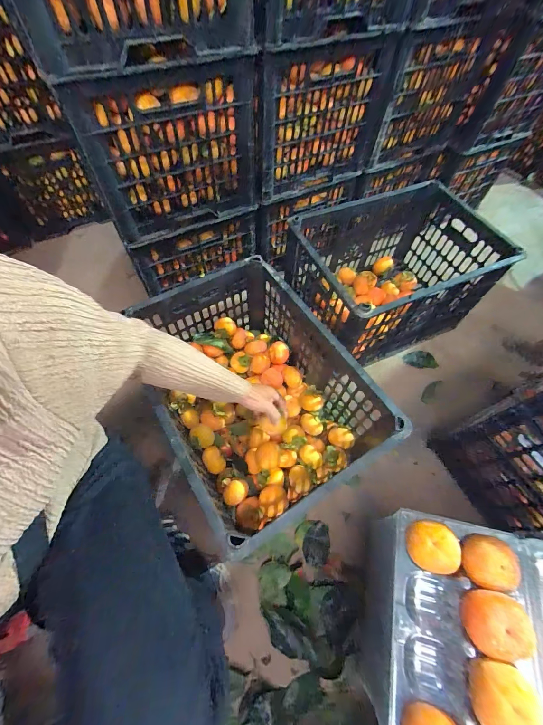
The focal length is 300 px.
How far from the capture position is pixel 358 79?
0.67m

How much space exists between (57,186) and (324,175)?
2.922 feet

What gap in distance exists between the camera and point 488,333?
972 mm

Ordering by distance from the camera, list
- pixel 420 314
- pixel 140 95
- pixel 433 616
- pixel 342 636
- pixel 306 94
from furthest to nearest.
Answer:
1. pixel 420 314
2. pixel 306 94
3. pixel 342 636
4. pixel 140 95
5. pixel 433 616

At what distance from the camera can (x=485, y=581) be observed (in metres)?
0.35

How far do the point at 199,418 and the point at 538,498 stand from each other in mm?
688

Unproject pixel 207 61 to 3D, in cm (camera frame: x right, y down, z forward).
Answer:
(-10.9, -50.8, 49.8)

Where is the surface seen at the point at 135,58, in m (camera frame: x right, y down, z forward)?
(-0.210, -0.469, 0.456)

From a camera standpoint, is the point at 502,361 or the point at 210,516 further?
the point at 502,361

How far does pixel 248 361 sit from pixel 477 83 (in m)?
1.06

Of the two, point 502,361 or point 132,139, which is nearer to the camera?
point 132,139

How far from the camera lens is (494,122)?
0.95 metres

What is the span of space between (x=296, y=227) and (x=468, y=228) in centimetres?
50.7

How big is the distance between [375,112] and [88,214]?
1016mm

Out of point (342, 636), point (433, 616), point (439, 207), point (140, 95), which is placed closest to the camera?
point (433, 616)

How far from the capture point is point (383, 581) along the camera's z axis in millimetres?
595

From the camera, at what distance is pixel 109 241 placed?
1.17 metres

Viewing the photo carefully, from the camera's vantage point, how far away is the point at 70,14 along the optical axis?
0.41 meters

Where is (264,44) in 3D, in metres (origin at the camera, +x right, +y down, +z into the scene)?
(-0.012, -0.566, 0.526)

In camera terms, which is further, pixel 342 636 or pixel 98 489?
pixel 342 636

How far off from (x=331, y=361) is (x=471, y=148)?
3.215 ft

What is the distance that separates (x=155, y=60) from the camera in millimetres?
467

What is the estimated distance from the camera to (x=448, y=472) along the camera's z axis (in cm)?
70.2
